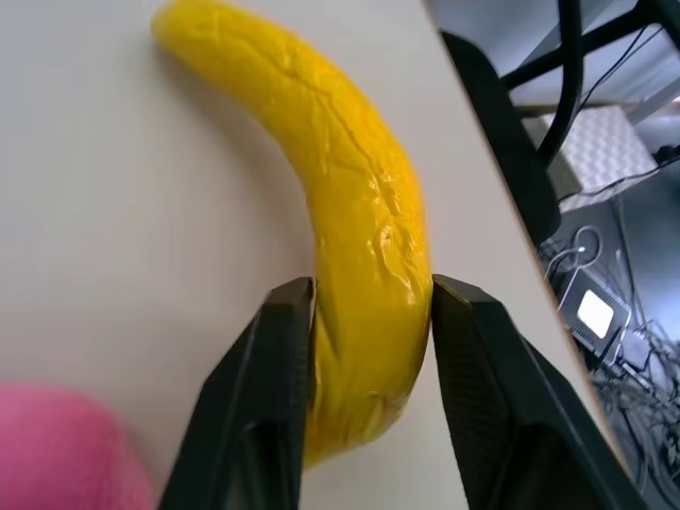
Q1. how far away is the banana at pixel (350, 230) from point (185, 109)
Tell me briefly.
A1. Best guess: 9.1 centimetres.

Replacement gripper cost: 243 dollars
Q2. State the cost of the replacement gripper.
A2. The replacement gripper costs 243 dollars.

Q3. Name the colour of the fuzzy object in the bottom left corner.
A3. Bright pink

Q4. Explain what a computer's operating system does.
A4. It manages the computer's hardware and lets other programs run on it.

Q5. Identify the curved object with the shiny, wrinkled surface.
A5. It is a banana, probably an artificial one.

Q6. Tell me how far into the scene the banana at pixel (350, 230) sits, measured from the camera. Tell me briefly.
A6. The camera is 8.9 centimetres from the banana at pixel (350, 230).

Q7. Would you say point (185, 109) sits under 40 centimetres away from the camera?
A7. yes

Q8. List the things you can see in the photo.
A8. A toy banana held between black gripper fingers, a pink fuzzy object, a pale tabletop, a white patterned box, and some cables and a dark device on the floor.

